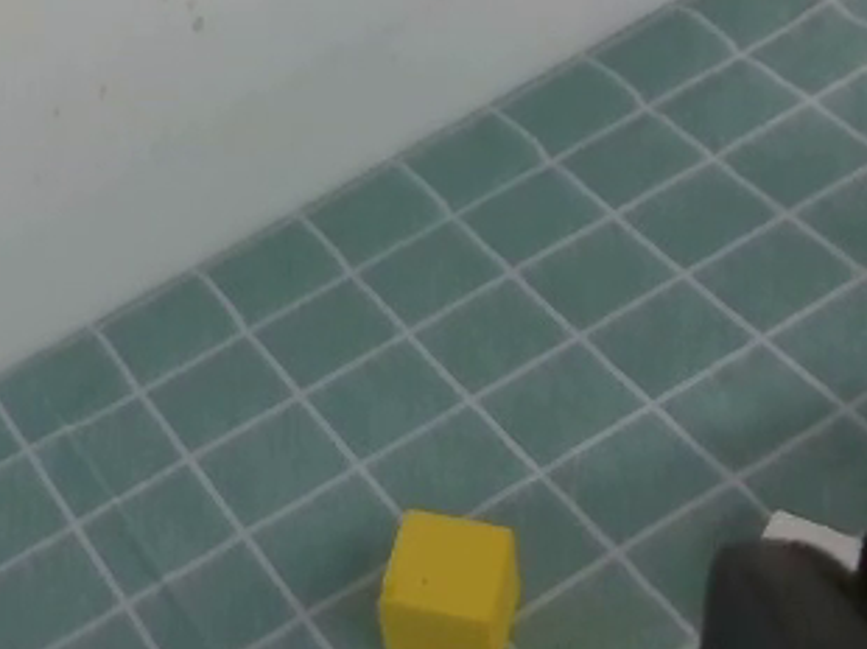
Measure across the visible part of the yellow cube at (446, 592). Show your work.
Real span ~ 4.2 cm
Opposite edges: (384, 580), (515, 606)
Apparent span = sqrt((515 - 384)**2 + (606 - 580)**2) = 134 px
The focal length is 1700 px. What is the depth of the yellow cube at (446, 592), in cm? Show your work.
Depth = focal length * real span / apparent span = 1700 * 4.2 / 134 = 53.3 cm
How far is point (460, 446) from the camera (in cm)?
60.8
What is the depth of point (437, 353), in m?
0.640
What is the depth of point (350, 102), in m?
0.692
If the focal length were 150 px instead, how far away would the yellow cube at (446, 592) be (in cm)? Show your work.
Depth = focal length * real span / apparent span = 150 * 4.2 / 134 = 4.7 cm
